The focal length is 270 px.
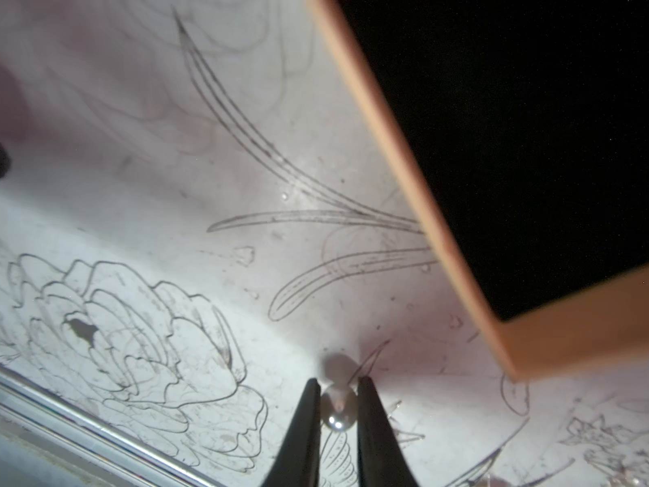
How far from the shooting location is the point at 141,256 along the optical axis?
0.312 ft

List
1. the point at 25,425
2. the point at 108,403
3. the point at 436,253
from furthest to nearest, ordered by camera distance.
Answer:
1. the point at 25,425
2. the point at 108,403
3. the point at 436,253

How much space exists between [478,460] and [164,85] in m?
0.15

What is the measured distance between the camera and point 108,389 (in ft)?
0.48

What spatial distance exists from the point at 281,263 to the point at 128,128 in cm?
5.2

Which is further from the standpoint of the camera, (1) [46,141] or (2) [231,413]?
(2) [231,413]

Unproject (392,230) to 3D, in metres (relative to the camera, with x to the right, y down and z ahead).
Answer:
(0.018, -0.003, 0.070)

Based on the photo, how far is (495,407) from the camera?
0.09 m

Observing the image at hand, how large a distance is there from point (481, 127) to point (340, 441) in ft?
0.41

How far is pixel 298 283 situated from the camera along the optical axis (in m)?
0.09

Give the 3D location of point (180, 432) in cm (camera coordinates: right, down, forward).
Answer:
(-7.5, 9.2, 14.9)

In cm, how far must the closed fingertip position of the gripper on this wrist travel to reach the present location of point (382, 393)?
1.6

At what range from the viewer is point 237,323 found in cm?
9.9

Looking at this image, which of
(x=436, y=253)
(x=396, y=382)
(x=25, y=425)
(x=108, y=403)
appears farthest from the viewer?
(x=25, y=425)

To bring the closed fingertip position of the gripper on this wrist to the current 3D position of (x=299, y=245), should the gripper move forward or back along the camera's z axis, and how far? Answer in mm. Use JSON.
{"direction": "back", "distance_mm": 18}

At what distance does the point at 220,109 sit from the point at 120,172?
0.04m

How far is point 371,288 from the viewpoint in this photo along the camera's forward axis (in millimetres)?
79

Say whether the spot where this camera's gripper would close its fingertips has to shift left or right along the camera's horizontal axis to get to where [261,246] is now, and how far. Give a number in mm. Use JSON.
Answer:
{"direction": "left", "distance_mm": 24}

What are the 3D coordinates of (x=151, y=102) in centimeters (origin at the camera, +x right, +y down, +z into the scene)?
(-4.2, -3.3, 6.9)

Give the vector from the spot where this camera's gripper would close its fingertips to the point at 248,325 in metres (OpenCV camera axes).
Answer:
(-0.032, -0.022, 0.003)

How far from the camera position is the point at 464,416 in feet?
0.31

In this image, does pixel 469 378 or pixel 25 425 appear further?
pixel 25 425

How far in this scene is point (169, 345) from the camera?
11.5 centimetres

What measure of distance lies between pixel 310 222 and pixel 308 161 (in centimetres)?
1.5

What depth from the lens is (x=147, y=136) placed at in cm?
7.4

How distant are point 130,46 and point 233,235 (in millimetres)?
47
